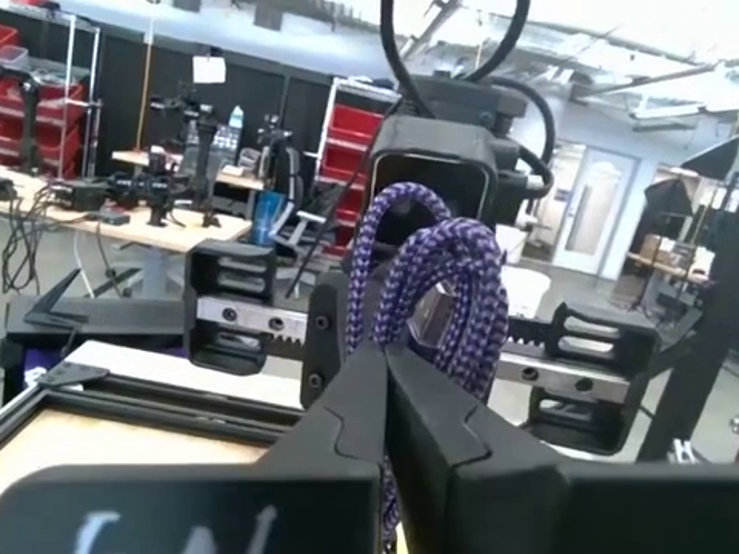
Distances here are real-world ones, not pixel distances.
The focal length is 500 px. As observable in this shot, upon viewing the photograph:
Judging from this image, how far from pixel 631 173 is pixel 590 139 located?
486mm

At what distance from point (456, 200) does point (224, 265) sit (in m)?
0.095

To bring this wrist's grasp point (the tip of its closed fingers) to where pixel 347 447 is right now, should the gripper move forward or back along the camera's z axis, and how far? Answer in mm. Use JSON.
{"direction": "back", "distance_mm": 48}

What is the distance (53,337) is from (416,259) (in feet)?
3.908

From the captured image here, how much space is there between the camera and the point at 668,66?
14.713 feet

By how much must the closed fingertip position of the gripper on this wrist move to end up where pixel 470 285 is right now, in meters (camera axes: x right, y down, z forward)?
(0.018, -0.018, -0.002)

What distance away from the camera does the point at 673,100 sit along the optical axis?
4576 millimetres

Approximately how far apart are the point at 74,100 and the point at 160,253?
104.41 inches

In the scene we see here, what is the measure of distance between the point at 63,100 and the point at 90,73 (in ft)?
1.693

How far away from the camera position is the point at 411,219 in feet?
0.629

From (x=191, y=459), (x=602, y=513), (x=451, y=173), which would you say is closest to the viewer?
(x=602, y=513)

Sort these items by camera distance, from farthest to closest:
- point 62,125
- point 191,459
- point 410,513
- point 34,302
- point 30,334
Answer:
point 62,125 → point 34,302 → point 30,334 → point 191,459 → point 410,513

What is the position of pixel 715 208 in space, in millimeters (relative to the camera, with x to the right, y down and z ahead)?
(2816, -558, 4218)

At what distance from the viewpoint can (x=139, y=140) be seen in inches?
169.57

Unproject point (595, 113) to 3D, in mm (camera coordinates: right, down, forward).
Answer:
(2044, -1492, 4655)

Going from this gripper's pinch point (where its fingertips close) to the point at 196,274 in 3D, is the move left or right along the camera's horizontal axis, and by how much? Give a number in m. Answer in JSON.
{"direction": "left", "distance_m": 0.074}

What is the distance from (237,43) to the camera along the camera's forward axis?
435.9cm

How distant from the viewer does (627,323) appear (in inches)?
7.39

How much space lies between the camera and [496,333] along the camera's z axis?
0.106 meters

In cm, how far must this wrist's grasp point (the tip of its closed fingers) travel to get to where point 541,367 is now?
10.4

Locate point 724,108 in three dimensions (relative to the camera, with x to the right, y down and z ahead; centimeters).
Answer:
(307.6, -146.5, 449.8)

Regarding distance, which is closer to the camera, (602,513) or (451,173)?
(602,513)

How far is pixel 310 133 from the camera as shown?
428.6 centimetres

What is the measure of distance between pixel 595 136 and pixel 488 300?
16.983 ft

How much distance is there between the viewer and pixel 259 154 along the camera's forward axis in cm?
375.1

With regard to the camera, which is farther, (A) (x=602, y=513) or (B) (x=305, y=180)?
(B) (x=305, y=180)

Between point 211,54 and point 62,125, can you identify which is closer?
point 62,125
